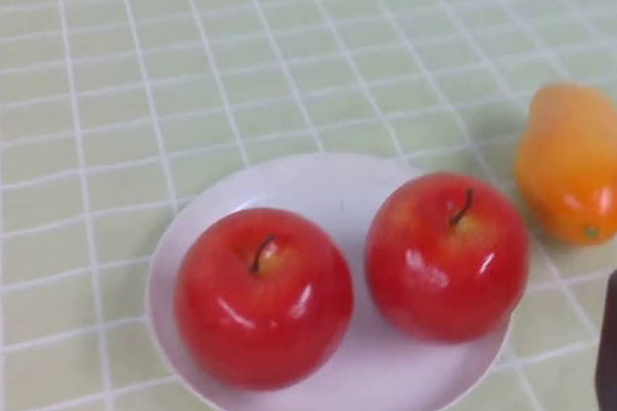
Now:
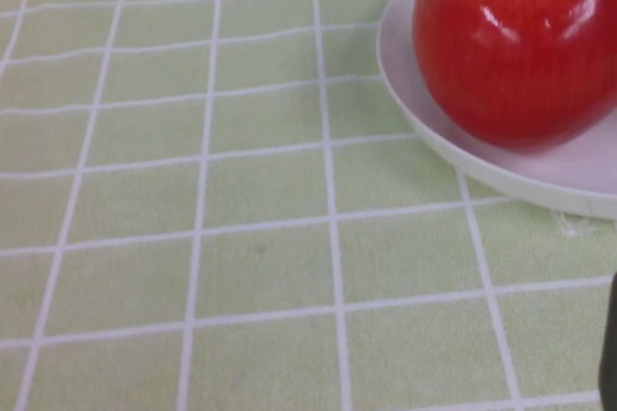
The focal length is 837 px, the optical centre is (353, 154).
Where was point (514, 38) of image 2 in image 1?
[251, 326]
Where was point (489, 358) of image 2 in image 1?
out of view
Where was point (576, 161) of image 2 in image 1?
[309, 389]
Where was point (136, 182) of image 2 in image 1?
out of view
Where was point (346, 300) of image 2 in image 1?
out of view
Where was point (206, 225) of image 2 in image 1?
out of view
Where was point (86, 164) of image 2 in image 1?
out of view
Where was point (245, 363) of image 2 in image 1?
out of view
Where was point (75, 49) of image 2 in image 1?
out of view
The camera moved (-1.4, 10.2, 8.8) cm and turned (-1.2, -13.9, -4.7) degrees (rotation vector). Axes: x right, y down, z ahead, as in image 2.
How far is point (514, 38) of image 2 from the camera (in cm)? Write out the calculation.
Match in image 1: (251, 326)
Lens distortion: small
Without the rotation = (251, 326) rotated by (1.2, 13.9, 4.7) degrees = (442, 307)
Shift in y = 307 − 38 = 269 px
Pixels from centre = 307 − 154 = 153 px
Depth = (focal length × move down − pixels from centre × move ahead) ÷ shift = (837 × 10.2 − 153 × 8.8) ÷ 269 = (8537.4 − 1346.4) ÷ 269 = 7191 ÷ 269 = 26.7 cm
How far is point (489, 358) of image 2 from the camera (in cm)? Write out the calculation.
Match in image 1: out of view, so can't triangulate
Estimated depth ≈ 25.0 cm
